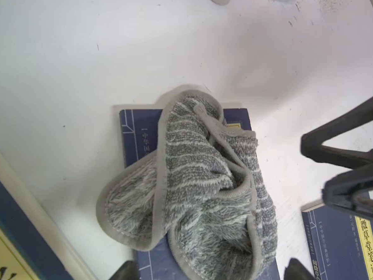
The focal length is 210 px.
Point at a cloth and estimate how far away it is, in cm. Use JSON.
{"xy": [198, 193], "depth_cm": 14.5}
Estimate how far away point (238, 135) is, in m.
0.180
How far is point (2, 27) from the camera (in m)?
0.149
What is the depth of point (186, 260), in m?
0.167
